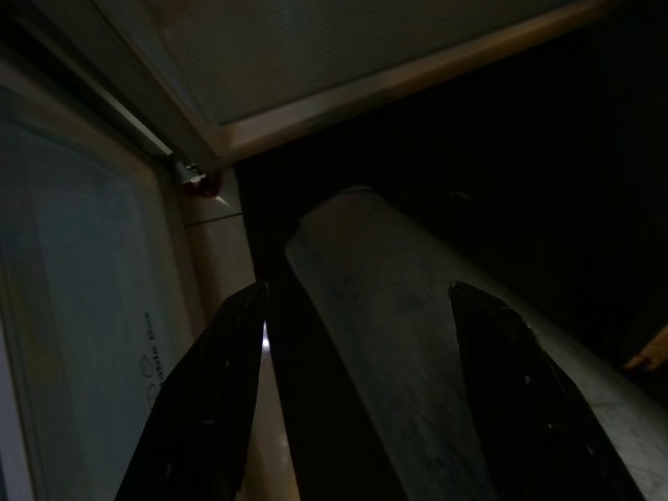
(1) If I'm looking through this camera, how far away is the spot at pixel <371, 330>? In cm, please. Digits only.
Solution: 14.7
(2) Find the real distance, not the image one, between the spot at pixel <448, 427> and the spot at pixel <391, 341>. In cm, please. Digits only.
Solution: 3.5
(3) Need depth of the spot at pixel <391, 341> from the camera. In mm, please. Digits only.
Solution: 136
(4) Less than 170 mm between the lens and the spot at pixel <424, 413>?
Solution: yep
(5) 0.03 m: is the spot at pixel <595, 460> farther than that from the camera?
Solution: yep
